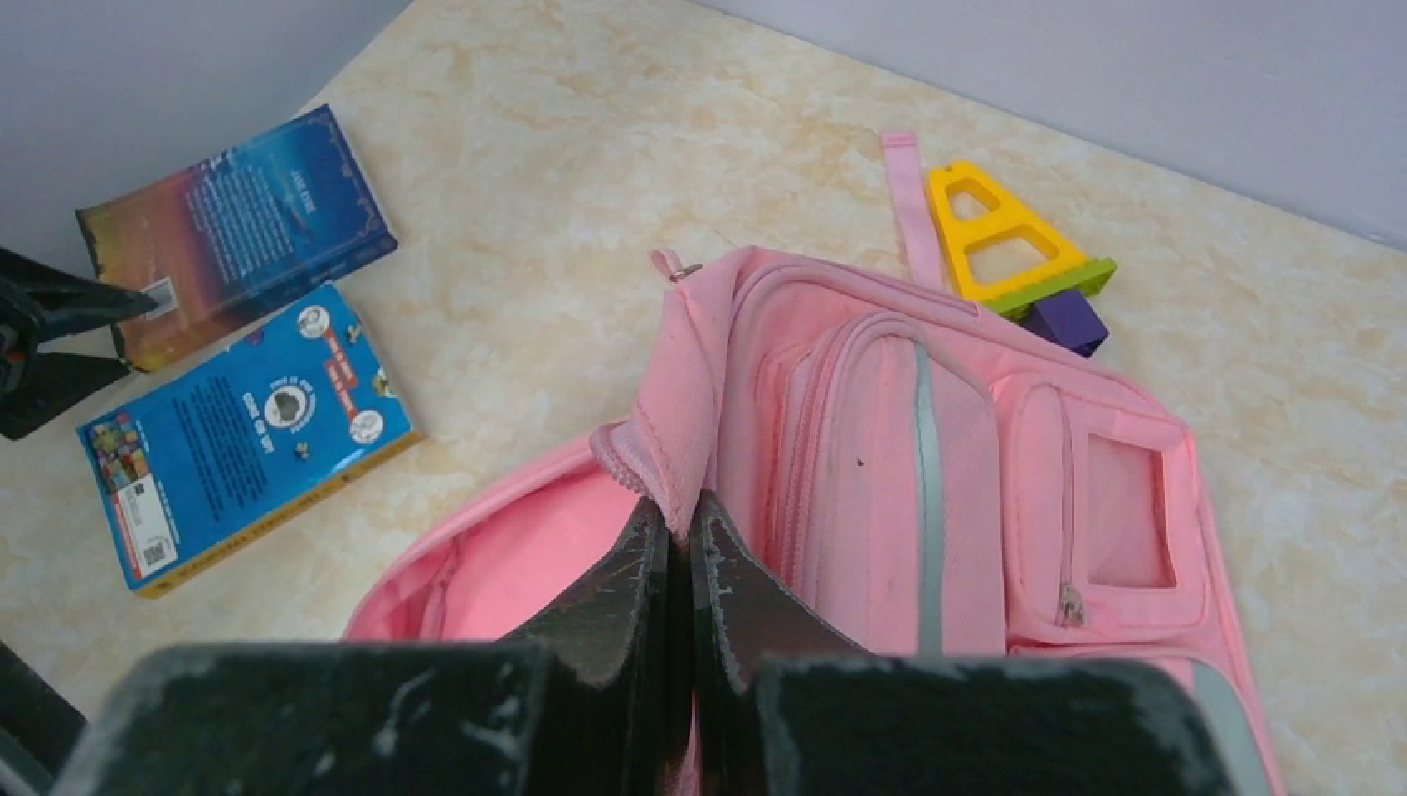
(1) Okay, the bag versus the blue book at (218, 455): which one's closer to the camera?
Solution: bag
(2) What is the maximum extent of the blue book at (218, 455) (cm)? Just the number.
Solution: 19.7
